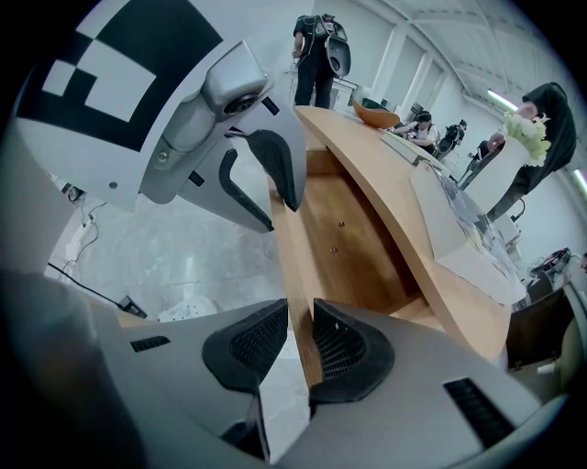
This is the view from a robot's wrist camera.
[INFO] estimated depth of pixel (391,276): 182 mm
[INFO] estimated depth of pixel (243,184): 760 mm
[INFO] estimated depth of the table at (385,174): 179 mm
